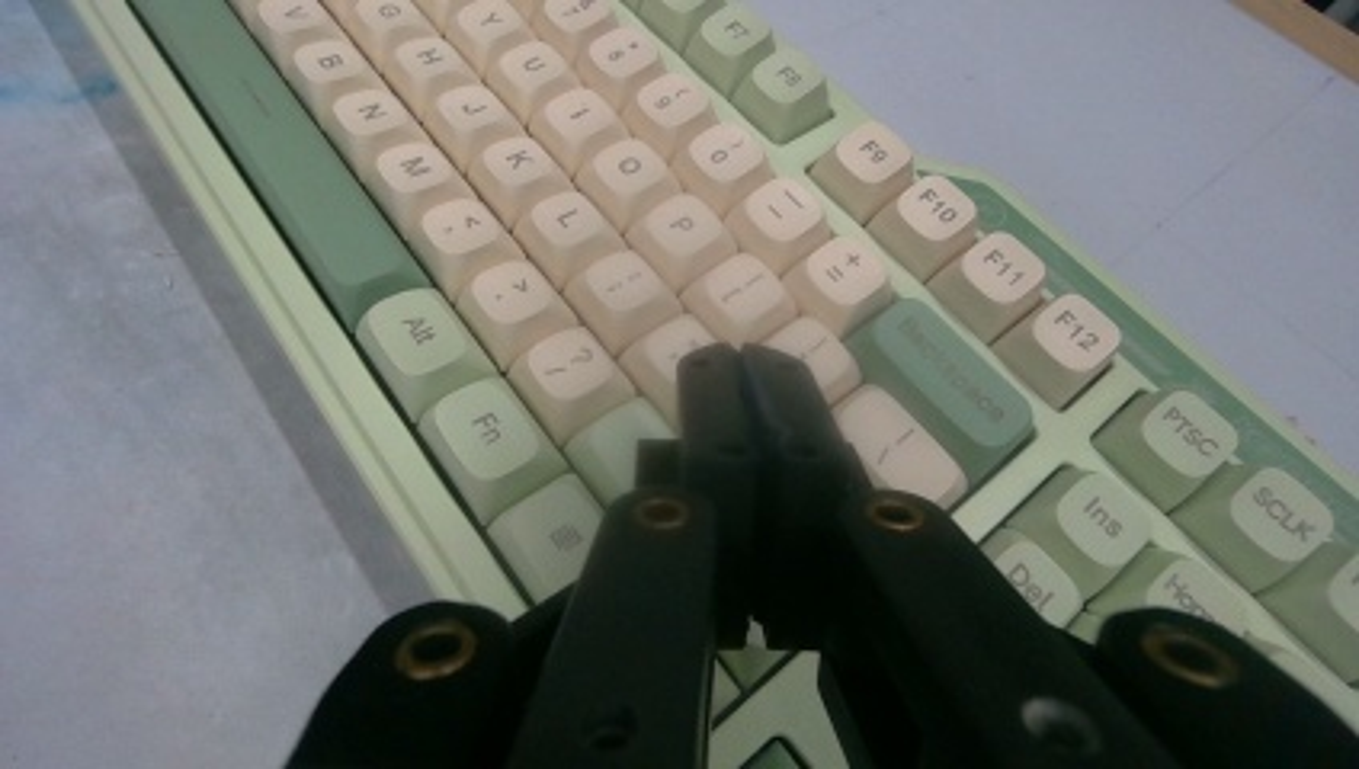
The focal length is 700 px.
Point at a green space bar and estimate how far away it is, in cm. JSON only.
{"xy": [357, 257], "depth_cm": 13.2}
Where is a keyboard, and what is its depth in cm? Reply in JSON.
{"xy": [530, 193], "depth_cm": 14.5}
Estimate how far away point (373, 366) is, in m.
0.13
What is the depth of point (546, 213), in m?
0.14
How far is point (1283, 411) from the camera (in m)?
0.19
